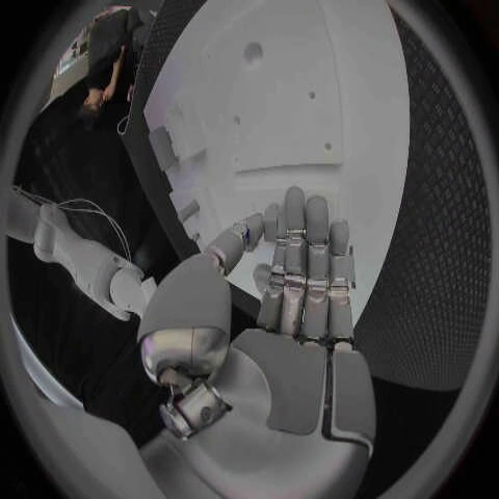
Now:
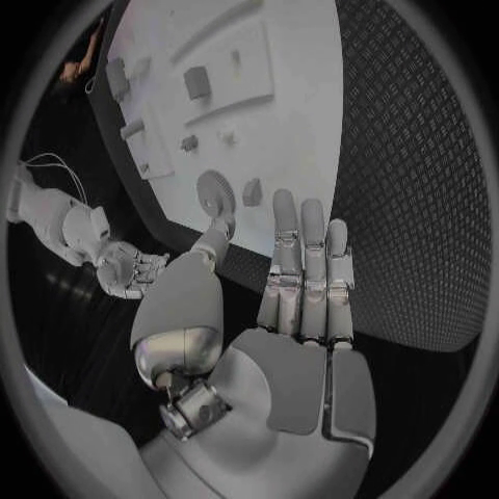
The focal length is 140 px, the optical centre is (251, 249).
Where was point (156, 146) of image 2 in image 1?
[211, 227]
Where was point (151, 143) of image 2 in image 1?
[205, 222]
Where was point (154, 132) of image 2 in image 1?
[210, 217]
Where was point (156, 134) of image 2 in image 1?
[212, 219]
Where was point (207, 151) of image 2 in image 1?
[267, 253]
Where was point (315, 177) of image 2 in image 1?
[354, 295]
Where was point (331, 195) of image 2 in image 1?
[362, 306]
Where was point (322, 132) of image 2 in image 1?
[365, 275]
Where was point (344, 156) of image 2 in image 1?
[376, 285]
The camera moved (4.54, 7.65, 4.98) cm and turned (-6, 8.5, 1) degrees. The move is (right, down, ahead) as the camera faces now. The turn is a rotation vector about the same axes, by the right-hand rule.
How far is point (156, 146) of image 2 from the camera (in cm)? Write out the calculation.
In image 1: (211, 227)
Lens distortion: too large to triangulate
Depth ~ 16.6 cm
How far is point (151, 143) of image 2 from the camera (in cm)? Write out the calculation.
In image 1: (205, 222)
Lens distortion: too large to triangulate
Depth ~ 16.7 cm
